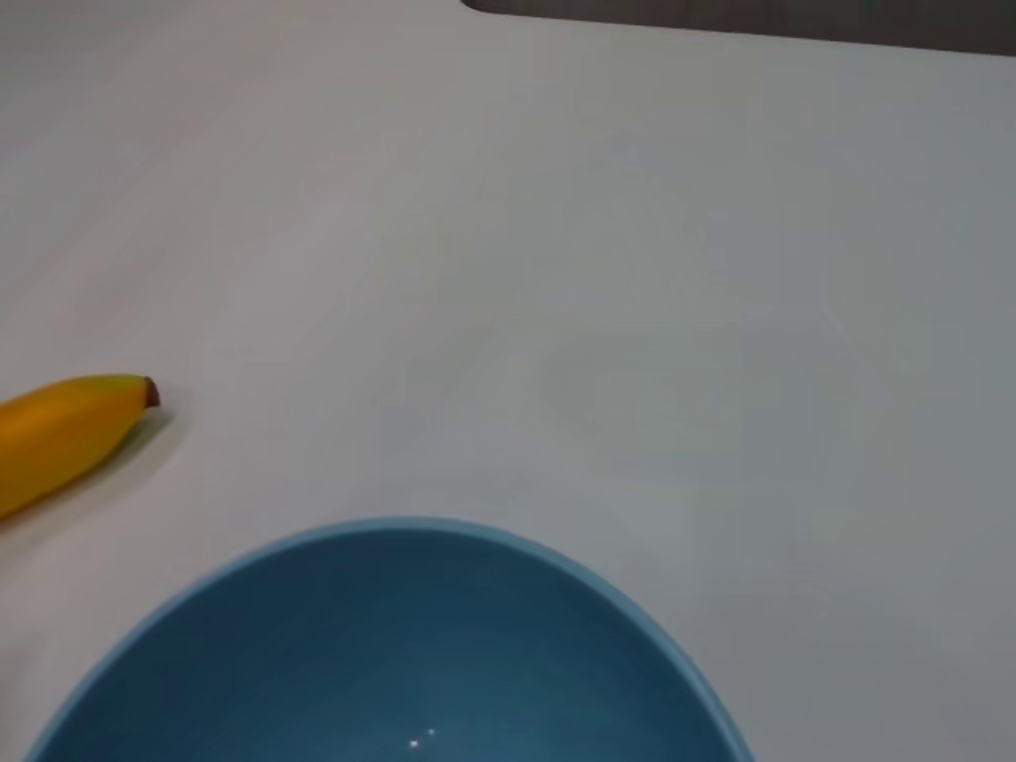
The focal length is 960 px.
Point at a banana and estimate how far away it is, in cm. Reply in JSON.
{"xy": [62, 434], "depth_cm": 34.5}
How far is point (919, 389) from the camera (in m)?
0.311
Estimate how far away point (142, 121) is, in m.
0.546
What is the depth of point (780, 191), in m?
0.391
